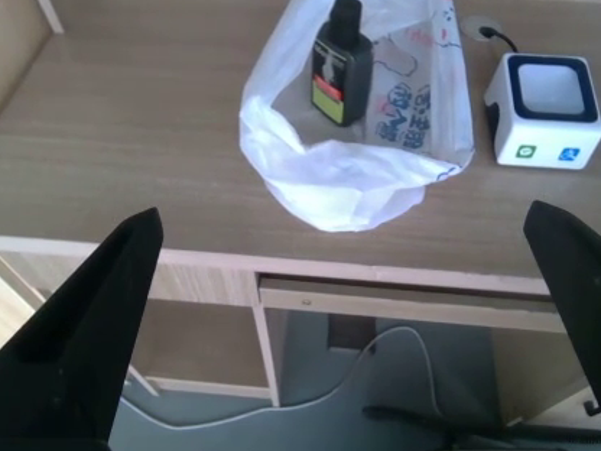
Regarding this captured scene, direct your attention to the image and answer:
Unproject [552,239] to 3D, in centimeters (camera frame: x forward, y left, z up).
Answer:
(11.7, -6.2, -0.3)

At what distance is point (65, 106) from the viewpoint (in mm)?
549

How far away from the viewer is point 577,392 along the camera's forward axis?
74.0cm

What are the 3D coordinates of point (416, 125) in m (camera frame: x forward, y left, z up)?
(0.529, -0.128, 0.110)

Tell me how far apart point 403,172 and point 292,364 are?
0.753m

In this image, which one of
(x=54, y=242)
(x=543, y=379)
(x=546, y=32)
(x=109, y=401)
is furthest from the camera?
(x=543, y=379)

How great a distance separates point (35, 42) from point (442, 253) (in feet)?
1.827

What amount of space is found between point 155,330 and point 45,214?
1.905ft

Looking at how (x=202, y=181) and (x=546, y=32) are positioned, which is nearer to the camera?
(x=202, y=181)

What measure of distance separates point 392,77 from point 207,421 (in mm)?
794

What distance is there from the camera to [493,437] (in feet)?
3.166

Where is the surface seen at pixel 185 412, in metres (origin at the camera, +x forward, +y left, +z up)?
(1.010, 0.245, -0.402)

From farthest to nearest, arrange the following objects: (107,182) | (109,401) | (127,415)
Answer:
(127,415)
(107,182)
(109,401)

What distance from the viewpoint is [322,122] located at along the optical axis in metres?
0.535

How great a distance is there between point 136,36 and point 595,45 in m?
0.601

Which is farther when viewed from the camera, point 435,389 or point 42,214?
point 435,389

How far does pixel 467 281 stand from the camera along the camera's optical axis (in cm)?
43.7

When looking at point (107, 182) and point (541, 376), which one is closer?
point (107, 182)

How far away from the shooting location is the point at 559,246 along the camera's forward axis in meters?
0.114

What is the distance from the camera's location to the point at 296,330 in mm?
1115

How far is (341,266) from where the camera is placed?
1.428 feet

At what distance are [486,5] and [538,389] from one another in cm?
64.9

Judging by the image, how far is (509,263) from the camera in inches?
17.17
